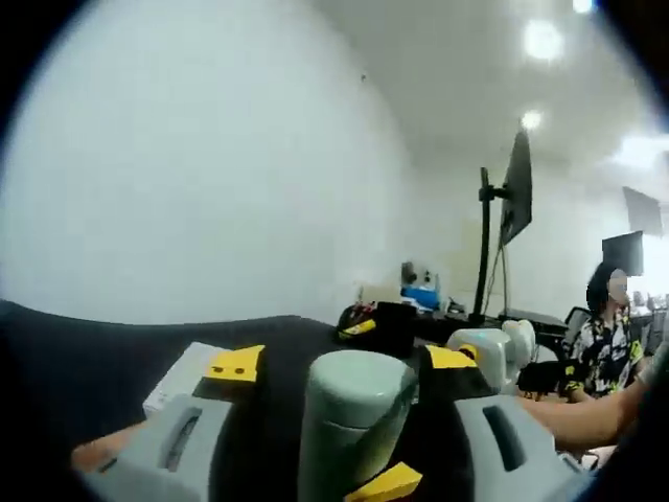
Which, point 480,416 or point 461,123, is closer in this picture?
point 480,416

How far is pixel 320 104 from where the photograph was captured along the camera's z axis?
89.0 cm

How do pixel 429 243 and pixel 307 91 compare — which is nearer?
pixel 307 91

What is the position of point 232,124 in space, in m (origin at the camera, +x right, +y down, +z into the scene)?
(-0.323, -0.382, 0.534)

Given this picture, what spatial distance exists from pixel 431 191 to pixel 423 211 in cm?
25.3

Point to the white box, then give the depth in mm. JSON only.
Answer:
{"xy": [183, 377], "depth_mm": 175}

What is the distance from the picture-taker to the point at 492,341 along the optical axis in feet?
0.444

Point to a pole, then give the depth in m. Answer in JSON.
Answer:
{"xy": [485, 241], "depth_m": 0.741}

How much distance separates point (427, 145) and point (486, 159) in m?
0.744

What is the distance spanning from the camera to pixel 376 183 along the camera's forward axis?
4.846 feet

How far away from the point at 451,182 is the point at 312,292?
2.090 m

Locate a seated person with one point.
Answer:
[601, 335]

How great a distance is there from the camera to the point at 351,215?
47.73 inches

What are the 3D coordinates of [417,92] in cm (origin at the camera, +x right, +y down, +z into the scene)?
(69.4, -140.6, 149.9)

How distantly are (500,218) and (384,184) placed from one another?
143.7cm

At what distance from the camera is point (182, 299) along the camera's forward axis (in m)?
0.467

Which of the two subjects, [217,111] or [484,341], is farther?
[217,111]

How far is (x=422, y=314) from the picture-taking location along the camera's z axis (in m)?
1.220

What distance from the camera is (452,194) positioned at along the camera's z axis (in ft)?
7.163

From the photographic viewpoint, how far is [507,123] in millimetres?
1428

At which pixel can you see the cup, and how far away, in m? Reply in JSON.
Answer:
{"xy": [350, 413], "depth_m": 0.083}
